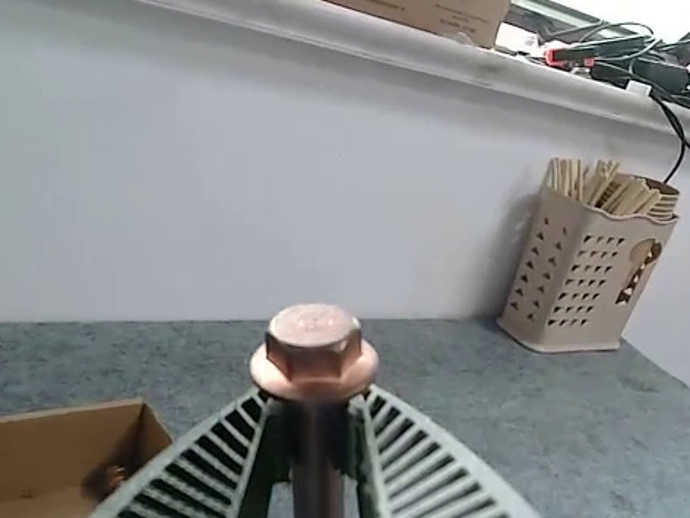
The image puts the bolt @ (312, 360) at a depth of 11.4 cm.
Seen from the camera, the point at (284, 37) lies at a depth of 48.4 cm.
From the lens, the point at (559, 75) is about 61.0 cm away.
